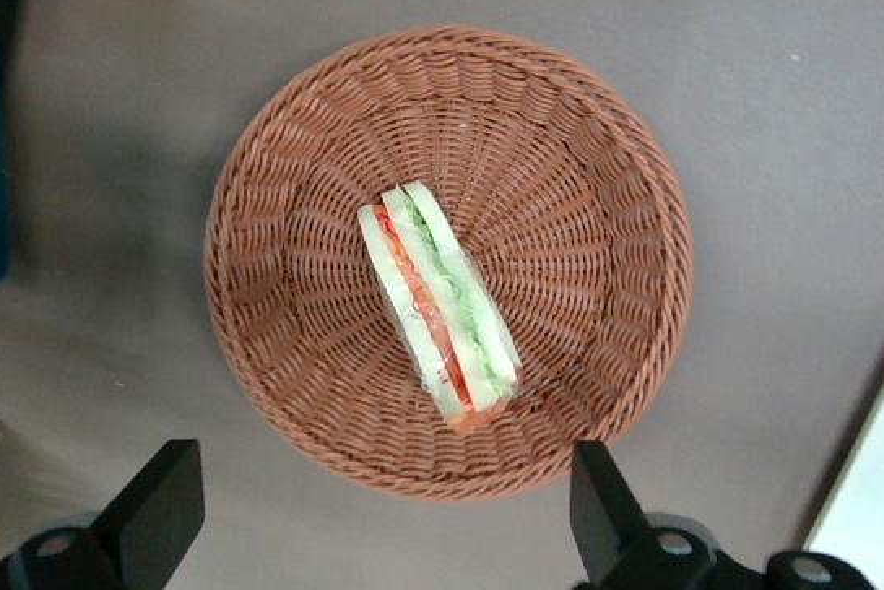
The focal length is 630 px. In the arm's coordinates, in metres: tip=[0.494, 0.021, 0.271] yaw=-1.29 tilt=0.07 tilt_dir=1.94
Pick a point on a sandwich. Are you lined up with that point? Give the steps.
Sandwich: at (444, 309)
Going straight down, the gripper lands at: (439, 286)
Offset right in the image ≈ 0.004 m
Offset up in the image ≈ -0.012 m
Image right, in the arm's axes = (cos(yaw), sin(yaw)) = (cos(-1.29), sin(-1.29)) = (0.277, -0.961)
Image up, in the arm's axes = (-sin(yaw), cos(yaw)) = (0.961, 0.277)
Move = offset right × image right + offset up × image up = 0.004 × (0.277, -0.961) + (-0.012) × (0.961, 0.277) = (-0.010, -0.007) m
New position = tip + move = (0.494, 0.021) + (-0.010, -0.007) = (0.484, 0.014) m
Distance to move = √((-0.010)² + (-0.007)²) = 0.012 m
Lined up (within 0.02 m)? 0.012 < 0.02, so yes
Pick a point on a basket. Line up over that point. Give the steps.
Basket: at (597, 142)
Going straight down, the gripper lands at: (439, 286)
Offset right in the image ≈ 0.091 m
Offset up in the image ≈ 0.077 m
Image right, in the arm's axes = (cos(yaw), sin(yaw)) = (cos(-1.29), sin(-1.29)) = (0.277, -0.961)
Image up, in the arm's axes = (-sin(yaw), cos(yaw)) = (0.961, 0.277)
Move = offset right × image right + offset up × image up = 0.091 × (0.277, -0.961) + 0.077 × (0.961, 0.277) = (0.099, -0.066) m
New position = tip + move = (0.494, 0.021) + (0.099, -0.066) = (0.593, -0.045) m
Distance to move = √(0.099² + (-0.066)²) = 0.119 m
Already lined up (within 0.02 m)? 0.119 ≥ 0.02, so no
